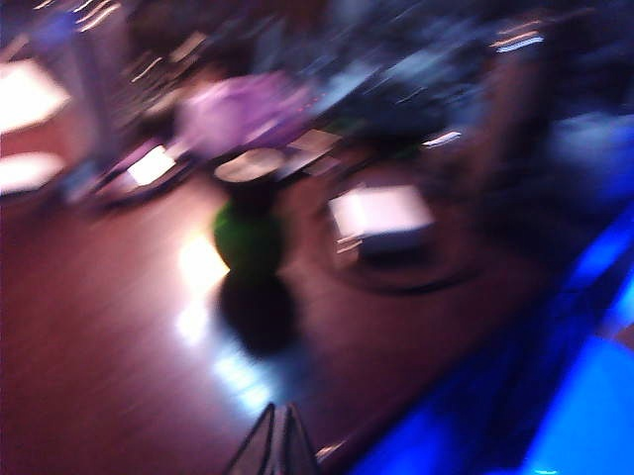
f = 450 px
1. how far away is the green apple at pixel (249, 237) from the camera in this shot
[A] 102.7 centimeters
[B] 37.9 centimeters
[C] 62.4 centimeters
B
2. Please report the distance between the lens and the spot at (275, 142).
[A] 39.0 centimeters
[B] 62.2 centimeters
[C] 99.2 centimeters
B
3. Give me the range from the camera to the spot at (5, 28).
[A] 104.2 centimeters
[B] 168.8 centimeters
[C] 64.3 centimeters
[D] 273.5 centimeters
A
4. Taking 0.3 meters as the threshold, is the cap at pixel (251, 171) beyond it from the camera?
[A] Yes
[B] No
A
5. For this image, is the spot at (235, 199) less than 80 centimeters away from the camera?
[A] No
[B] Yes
B
